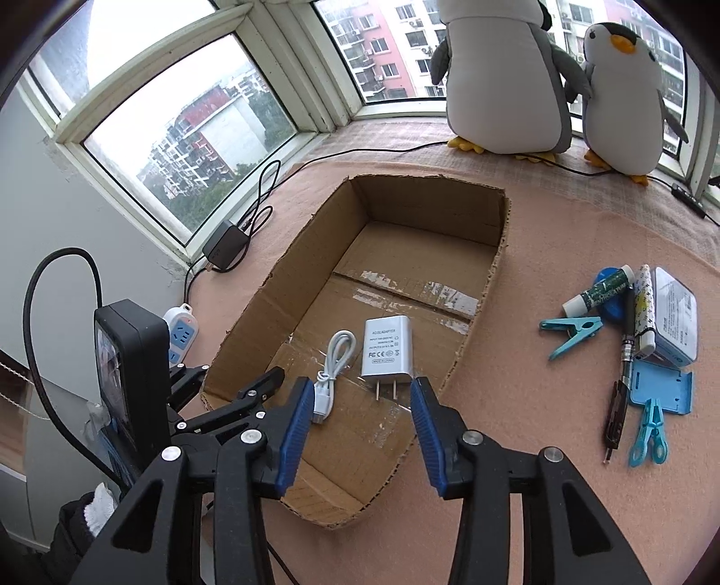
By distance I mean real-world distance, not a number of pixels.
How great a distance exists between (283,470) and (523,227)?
0.28 meters

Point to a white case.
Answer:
[675,315]

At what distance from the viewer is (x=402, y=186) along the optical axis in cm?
24.1

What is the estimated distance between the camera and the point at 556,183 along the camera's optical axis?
246mm

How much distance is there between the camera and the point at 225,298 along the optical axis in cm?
35.5

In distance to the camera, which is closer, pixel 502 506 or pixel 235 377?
pixel 502 506

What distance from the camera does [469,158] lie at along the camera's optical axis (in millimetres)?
317

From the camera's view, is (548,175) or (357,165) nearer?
(548,175)

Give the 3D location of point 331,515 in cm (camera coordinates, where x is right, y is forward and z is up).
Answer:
(-1.8, 13.7, -12.4)

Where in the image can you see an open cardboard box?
[491, 270]

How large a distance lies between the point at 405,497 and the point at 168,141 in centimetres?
60.0

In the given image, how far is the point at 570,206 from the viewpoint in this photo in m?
0.22

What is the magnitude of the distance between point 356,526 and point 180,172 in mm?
571

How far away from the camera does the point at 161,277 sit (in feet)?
1.21

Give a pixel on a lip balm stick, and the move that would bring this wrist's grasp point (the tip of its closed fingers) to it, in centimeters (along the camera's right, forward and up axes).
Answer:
[599,290], offset (18.0, 2.4, 5.3)

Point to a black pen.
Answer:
(623, 360)

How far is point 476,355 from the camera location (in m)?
0.20

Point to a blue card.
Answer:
(662, 387)

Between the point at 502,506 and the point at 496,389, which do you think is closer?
the point at 502,506

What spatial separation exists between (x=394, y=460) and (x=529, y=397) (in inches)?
4.23

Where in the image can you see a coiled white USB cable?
[333, 365]

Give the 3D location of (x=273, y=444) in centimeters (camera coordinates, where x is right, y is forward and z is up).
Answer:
(-2.6, 7.2, -3.8)

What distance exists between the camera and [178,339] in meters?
0.32
